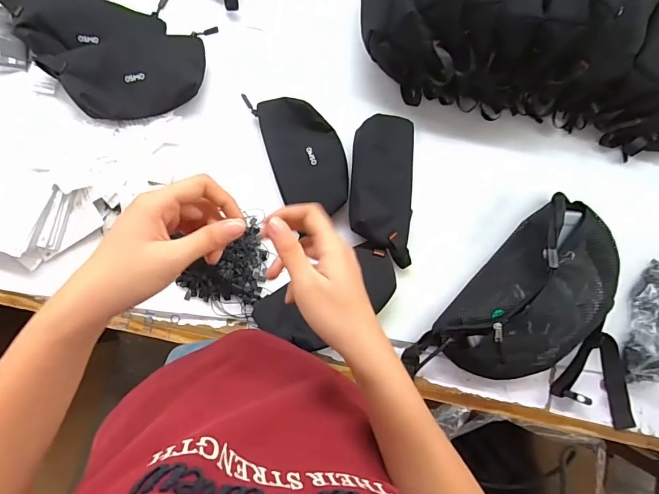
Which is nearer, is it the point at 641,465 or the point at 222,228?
the point at 222,228

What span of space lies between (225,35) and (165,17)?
0.092 metres

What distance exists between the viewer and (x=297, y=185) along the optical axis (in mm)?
550

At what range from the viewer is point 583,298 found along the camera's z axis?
50.8cm

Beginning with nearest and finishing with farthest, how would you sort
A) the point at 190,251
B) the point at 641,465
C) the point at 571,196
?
the point at 190,251
the point at 571,196
the point at 641,465

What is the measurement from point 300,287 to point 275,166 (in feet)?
0.997

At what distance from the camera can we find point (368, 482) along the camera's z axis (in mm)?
263

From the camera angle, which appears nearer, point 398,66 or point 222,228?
point 222,228

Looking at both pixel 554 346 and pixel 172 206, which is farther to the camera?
pixel 554 346

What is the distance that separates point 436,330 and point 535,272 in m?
0.144

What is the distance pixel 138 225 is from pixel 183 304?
0.283 meters

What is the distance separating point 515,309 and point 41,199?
1.972 ft

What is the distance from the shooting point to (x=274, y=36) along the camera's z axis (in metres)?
0.611

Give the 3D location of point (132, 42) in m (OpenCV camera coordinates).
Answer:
(-0.274, -0.284, 0.556)

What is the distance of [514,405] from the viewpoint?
0.545 metres

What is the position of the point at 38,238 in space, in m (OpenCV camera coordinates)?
(-0.362, -0.011, 0.497)

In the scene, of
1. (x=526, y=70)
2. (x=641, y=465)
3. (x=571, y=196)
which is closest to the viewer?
(x=526, y=70)

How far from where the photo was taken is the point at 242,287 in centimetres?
52.8

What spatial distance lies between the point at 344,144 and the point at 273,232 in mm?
314

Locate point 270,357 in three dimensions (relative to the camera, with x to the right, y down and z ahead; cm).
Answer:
(-5.6, 10.5, 38.0)

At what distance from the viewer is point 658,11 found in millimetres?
557

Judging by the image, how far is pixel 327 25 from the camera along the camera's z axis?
0.630m

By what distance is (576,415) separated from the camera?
1.793 ft
